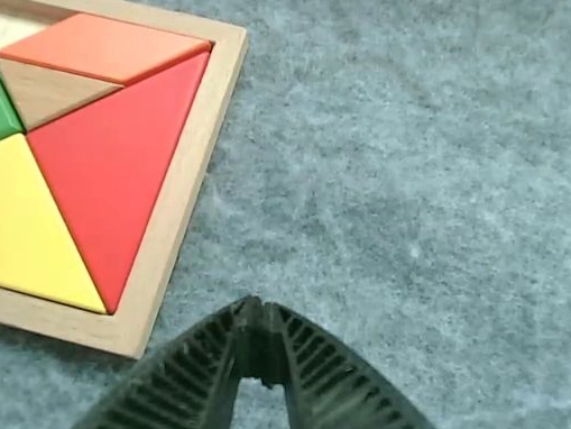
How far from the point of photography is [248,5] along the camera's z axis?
0.658ft

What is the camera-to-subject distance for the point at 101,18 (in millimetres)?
185

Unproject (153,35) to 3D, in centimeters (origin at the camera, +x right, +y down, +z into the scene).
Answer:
(-4.7, -6.4, 18.2)

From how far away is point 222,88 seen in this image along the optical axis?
176mm

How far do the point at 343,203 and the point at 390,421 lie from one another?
3.60 inches

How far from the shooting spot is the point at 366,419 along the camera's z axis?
0.087 meters

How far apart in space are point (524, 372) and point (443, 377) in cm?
2.4

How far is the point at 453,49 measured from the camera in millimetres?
194

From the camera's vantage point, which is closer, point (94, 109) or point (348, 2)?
point (94, 109)

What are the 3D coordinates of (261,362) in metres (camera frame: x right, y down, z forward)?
(-0.005, 0.034, 0.116)

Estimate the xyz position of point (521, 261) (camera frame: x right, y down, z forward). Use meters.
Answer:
(0.076, 0.015, 0.162)

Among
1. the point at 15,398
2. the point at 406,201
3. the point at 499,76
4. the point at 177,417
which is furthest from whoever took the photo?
the point at 499,76

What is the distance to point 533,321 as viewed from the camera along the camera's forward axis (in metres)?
0.156

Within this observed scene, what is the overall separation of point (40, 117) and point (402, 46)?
0.432ft

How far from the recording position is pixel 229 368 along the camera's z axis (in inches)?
4.10

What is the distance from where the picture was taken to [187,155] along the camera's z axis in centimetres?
16.6

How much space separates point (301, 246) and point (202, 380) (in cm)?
7.3

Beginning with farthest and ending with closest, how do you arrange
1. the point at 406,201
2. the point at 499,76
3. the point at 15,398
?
the point at 499,76, the point at 406,201, the point at 15,398

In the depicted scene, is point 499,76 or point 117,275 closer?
point 117,275

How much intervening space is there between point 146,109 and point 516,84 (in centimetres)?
13.5

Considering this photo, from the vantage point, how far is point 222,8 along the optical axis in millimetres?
200

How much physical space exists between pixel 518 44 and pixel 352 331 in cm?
13.0

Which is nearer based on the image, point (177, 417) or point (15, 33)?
point (177, 417)
